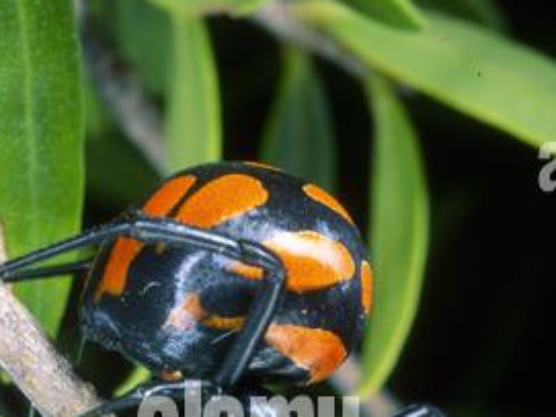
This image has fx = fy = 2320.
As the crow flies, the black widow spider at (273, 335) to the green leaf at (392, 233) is 0.8 centimeters.
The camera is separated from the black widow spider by 10.1 centimeters.
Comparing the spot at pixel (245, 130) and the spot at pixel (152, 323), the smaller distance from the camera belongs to the spot at pixel (152, 323).
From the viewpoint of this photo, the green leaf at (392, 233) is 10.4 centimeters away.
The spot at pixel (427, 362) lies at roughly 12.7 centimeters from the camera.
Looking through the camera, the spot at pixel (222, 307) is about 10.0 centimeters away.
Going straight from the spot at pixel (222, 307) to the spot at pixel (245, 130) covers 2.8 centimeters.
